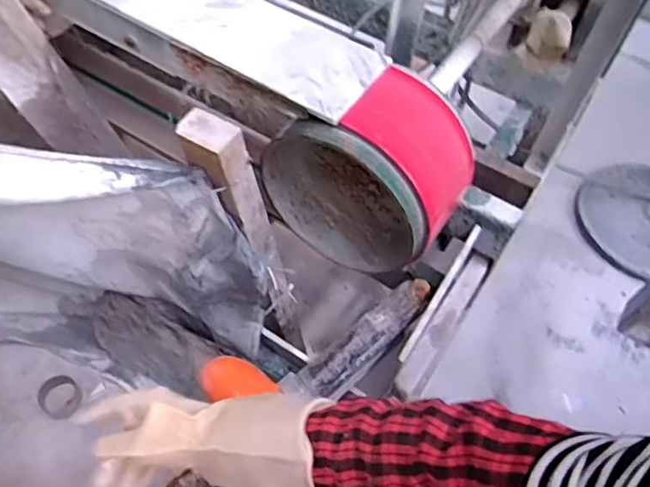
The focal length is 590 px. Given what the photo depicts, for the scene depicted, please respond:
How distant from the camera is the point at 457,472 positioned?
36.6 centimetres

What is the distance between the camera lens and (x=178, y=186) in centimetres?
84.5

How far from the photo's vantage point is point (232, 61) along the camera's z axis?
0.808 m

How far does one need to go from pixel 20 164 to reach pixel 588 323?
1.291 m

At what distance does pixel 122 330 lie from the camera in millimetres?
1262

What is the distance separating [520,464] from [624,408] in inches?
45.99

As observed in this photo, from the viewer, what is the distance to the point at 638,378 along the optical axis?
1387 millimetres

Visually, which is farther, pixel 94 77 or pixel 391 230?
pixel 94 77

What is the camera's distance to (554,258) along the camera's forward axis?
1.573 m

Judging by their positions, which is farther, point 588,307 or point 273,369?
point 588,307

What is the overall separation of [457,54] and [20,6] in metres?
0.751

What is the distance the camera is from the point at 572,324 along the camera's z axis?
145.2 cm

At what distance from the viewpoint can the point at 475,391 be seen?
1344 millimetres

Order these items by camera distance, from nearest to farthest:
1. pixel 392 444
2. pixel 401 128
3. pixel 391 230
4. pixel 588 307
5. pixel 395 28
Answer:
pixel 392 444 → pixel 401 128 → pixel 391 230 → pixel 395 28 → pixel 588 307

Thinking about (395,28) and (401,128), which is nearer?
(401,128)

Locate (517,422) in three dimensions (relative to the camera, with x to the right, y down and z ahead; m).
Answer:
(0.120, 0.111, 0.366)

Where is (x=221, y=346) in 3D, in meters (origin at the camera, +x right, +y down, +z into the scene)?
(-0.202, 0.202, 1.143)

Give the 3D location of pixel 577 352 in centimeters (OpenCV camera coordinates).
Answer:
(60.2, 25.9, 140.9)

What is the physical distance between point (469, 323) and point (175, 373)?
2.257 feet

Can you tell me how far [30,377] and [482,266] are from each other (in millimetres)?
1027

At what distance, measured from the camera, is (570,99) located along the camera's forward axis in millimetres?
1257

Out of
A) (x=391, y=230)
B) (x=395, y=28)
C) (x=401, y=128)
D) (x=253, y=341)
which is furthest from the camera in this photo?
(x=395, y=28)

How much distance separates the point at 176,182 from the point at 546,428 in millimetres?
629
